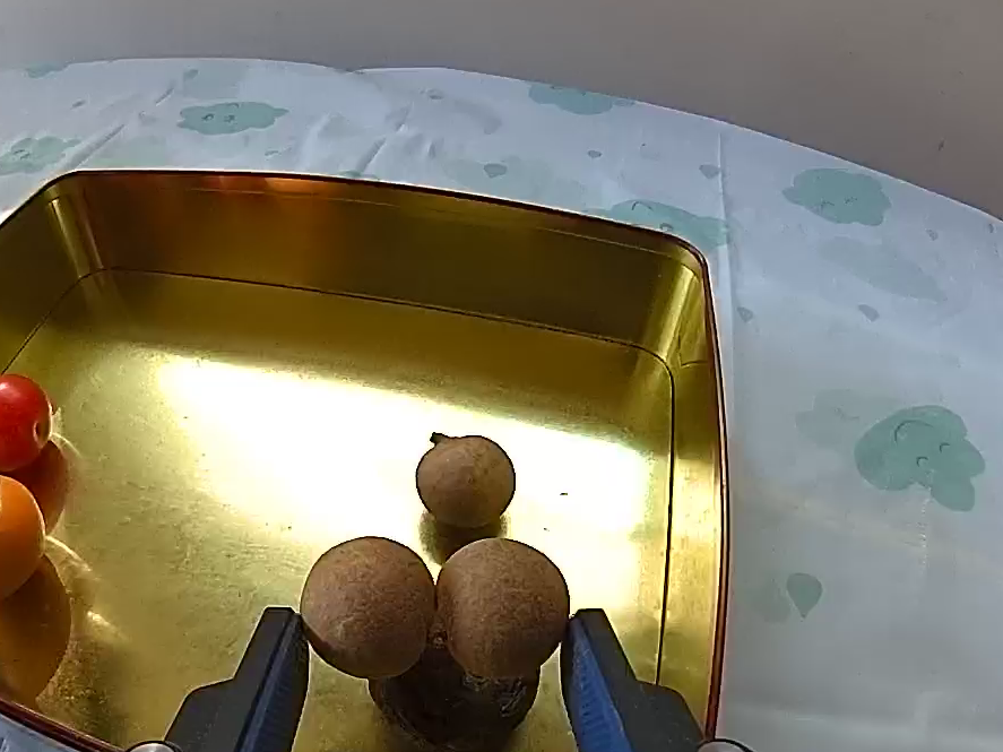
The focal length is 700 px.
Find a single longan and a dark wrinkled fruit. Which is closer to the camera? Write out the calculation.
Single longan: at (466, 482), depth: about 17.5 cm
Dark wrinkled fruit: at (455, 706), depth: about 13.3 cm
Depths: 13.3 < 17.5
Answer: dark wrinkled fruit
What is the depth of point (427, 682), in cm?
13.3
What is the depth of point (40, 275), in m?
0.23
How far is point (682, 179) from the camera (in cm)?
31.2
